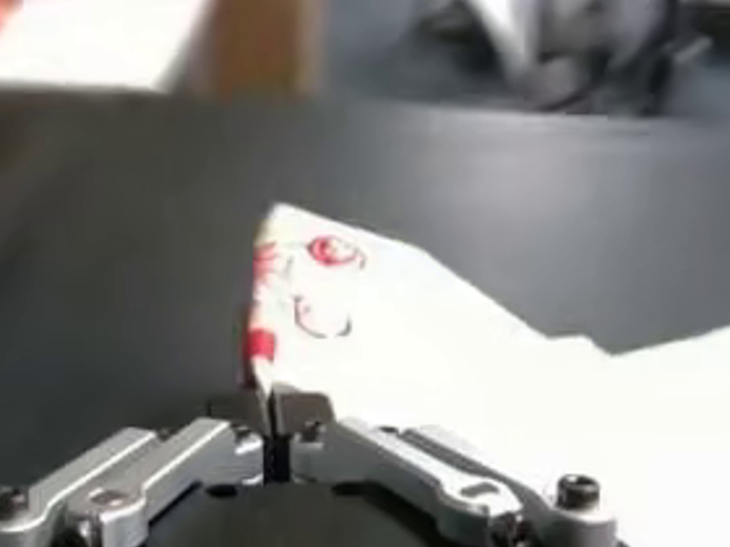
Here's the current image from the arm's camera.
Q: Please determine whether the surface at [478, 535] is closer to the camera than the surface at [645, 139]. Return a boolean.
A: true
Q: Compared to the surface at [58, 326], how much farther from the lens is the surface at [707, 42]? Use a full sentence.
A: The difference in camera distance, the surface at [707, 42] minus the surface at [58, 326], is 3514 mm.
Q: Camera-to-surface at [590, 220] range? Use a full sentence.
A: The surface at [590, 220] appears at a camera distance of 499 mm.
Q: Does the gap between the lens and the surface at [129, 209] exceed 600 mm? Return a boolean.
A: false
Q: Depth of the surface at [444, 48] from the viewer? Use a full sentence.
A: From the lens, the surface at [444, 48] is about 3631 mm away.
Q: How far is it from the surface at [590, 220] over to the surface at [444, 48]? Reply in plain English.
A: Straight-line distance, the surface at [590, 220] to the surface at [444, 48]: 3270 mm.
